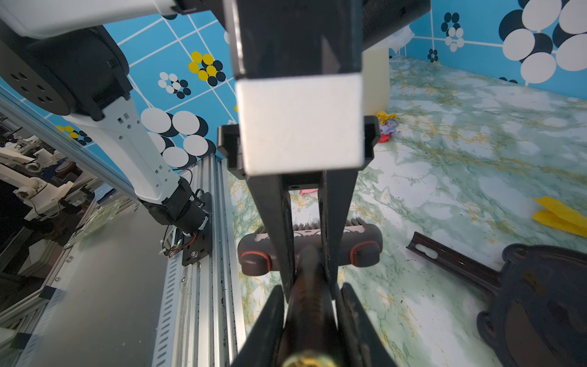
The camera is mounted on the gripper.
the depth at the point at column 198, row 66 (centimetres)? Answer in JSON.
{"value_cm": 60.7}
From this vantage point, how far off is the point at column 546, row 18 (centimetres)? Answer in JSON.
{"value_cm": 36.4}
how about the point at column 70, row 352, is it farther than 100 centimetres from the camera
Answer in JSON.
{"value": false}
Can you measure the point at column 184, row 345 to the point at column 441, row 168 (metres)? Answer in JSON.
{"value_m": 0.544}
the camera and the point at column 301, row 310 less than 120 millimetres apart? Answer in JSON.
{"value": true}
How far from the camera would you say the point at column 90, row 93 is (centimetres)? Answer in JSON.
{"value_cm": 24.5}
